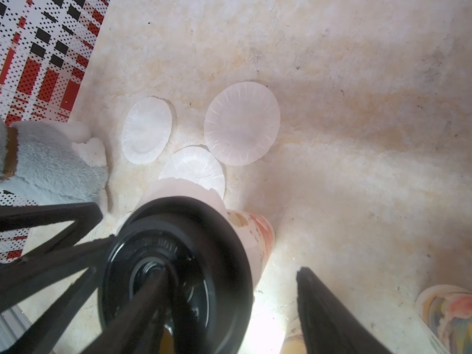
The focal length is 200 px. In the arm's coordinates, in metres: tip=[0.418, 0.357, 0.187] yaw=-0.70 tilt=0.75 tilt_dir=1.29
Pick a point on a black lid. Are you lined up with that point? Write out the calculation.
Black lid: at (229, 277)
Spot straight below the gripper: (232, 287)
Offset right in the picture ≈ 0.002 m
Offset up in the picture ≈ 0.006 m
Picture right, in the arm's axes = (cos(yaw), sin(yaw)) = (cos(-0.70), sin(-0.70)) = (0.765, -0.644)
Picture up, in the arm's axes = (-sin(yaw), cos(yaw)) = (0.644, 0.765)
Move = offset right * picture right + offset up * picture up = 0.002 * (0.765, -0.644) + 0.006 * (0.644, 0.765) = (0.005, 0.003) m
New position = tip + move = (0.418, 0.357) + (0.005, 0.003) = (0.423, 0.360) m
Length of the move = sqrt(0.005^2 + 0.003^2) = 0.006 m
Lined up (within 0.02 m)? 0.006 < 0.02, so yes
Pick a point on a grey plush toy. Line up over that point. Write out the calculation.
Grey plush toy: at (6, 160)
Spot straight below the gripper: (232, 287)
Offset right in the picture ≈ -0.354 m
Offset up in the picture ≈ 0.102 m
Picture right, in the arm's axes = (cos(yaw), sin(yaw)) = (cos(-0.70), sin(-0.70)) = (0.765, -0.644)
Picture up, in the arm's axes = (-sin(yaw), cos(yaw)) = (0.644, 0.765)
Move = offset right * picture right + offset up * picture up = -0.354 * (0.765, -0.644) + 0.102 * (0.644, 0.765) = (-0.205, 0.306) m
New position = tip + move = (0.418, 0.357) + (-0.205, 0.306) = (0.213, 0.663) m
Length of the move = sqrt((-0.205)^2 + 0.306^2) = 0.368 m
Lined up already (within 0.02 m)? 0.368 >= 0.02, so no
